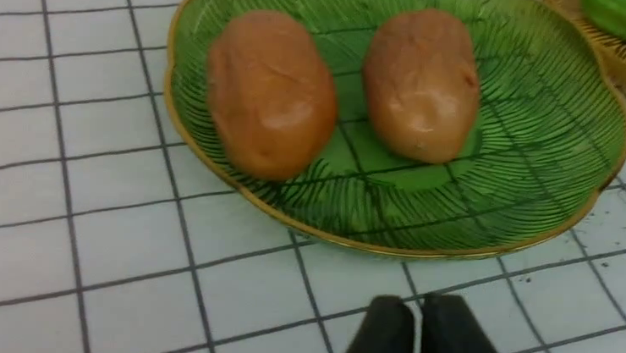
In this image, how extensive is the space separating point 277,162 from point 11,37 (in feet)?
0.609

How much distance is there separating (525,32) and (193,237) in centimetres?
25.1

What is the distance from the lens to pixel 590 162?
15.88 inches

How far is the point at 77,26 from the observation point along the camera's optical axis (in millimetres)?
463

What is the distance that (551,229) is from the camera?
1.162 ft

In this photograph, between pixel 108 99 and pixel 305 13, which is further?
pixel 305 13

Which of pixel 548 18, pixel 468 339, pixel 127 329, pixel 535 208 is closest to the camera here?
pixel 468 339

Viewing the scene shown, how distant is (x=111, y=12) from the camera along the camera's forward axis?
1.558 ft

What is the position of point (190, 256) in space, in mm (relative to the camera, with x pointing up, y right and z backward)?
(-37, -56, -364)

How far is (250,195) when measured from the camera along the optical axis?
1.132 feet

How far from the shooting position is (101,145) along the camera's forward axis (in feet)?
1.325

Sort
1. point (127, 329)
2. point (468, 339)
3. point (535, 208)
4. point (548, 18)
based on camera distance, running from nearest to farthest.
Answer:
point (468, 339) → point (127, 329) → point (535, 208) → point (548, 18)

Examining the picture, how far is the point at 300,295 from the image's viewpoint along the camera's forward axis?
1.167ft

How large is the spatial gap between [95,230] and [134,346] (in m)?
0.064

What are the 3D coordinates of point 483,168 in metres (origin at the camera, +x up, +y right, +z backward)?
(0.005, 0.095, -0.418)

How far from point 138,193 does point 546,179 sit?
0.215 m

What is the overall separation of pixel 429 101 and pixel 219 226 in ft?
0.391

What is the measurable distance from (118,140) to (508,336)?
0.219 m

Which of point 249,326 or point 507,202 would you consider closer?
point 249,326

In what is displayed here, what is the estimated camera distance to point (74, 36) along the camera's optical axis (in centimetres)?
45.6

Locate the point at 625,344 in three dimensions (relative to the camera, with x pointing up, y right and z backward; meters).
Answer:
(-0.081, 0.149, -0.354)

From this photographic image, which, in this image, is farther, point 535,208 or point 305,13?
point 305,13

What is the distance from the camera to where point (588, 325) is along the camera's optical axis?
0.360 m
